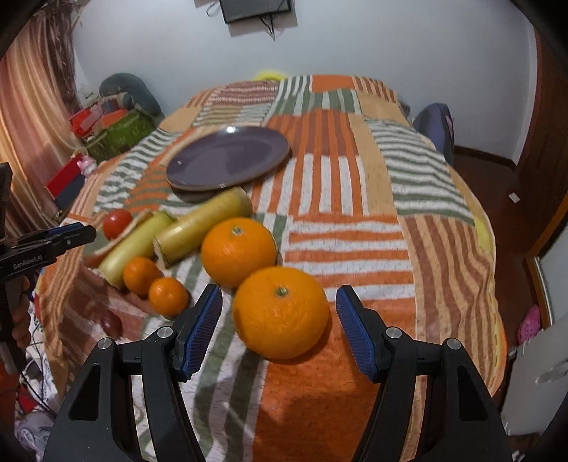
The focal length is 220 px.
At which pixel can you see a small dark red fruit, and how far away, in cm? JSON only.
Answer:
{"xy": [112, 323], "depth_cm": 14.5}

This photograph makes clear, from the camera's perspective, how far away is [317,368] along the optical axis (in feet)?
0.437

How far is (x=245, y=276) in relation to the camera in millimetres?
166

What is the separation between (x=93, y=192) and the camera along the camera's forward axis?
35.0cm

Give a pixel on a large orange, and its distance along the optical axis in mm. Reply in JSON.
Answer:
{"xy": [280, 311], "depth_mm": 126}

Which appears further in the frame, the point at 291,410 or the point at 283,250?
the point at 283,250

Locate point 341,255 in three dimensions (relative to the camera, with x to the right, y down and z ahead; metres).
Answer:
(0.057, 0.018, 0.190)

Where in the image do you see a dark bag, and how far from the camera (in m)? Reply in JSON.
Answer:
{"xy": [434, 124], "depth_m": 0.924}

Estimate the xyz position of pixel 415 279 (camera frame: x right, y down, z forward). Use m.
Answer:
(0.116, 0.037, 0.157)

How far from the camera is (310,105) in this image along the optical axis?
43.2 centimetres

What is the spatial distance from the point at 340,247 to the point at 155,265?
17.8 cm

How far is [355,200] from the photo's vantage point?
0.760 ft

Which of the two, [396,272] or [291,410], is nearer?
[291,410]

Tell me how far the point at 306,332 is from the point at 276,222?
0.431ft

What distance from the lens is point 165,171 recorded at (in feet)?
0.971

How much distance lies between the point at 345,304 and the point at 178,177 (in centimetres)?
29.3

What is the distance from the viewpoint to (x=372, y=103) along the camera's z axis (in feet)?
1.340

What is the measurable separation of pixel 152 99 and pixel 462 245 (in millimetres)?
1860

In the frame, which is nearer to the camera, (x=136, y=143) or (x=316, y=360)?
(x=316, y=360)

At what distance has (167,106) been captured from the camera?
1326 millimetres
